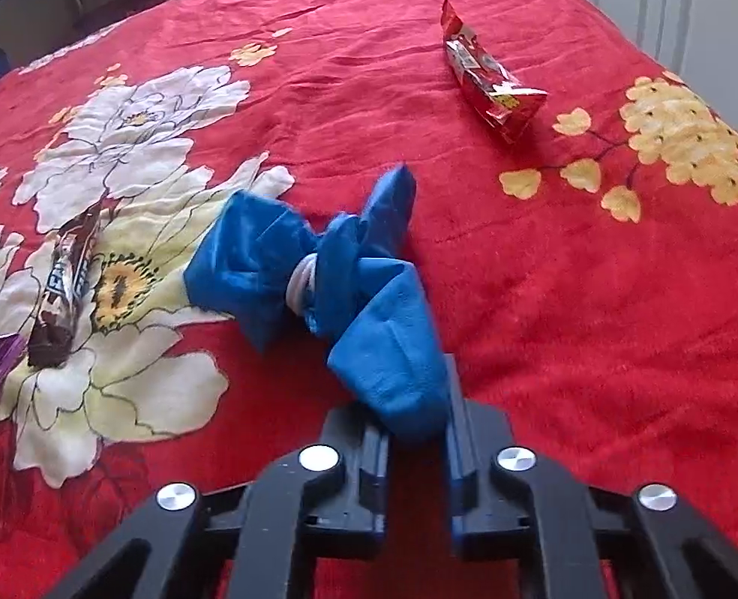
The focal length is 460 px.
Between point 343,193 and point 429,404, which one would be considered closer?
point 429,404

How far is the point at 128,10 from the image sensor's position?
109.0 cm

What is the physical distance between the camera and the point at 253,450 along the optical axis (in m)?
0.121

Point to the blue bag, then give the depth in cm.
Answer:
(343, 274), 11.5 cm

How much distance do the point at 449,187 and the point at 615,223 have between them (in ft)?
0.209

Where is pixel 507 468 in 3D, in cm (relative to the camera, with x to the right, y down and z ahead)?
(2.4, 3.1, 7.7)

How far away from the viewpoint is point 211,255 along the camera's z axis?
124 millimetres

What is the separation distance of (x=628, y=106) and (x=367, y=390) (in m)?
0.173

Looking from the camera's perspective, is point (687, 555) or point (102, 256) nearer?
point (687, 555)

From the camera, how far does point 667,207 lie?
0.458 ft

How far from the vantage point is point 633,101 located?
171 millimetres

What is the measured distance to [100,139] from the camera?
250mm

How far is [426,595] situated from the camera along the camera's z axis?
0.091 meters

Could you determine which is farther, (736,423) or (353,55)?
(353,55)

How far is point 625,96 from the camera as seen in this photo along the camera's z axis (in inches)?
6.87

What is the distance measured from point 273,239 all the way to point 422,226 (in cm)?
5.8

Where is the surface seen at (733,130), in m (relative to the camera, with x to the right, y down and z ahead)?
(0.161, -0.072, 0.146)

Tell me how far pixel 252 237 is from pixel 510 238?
8.4 cm
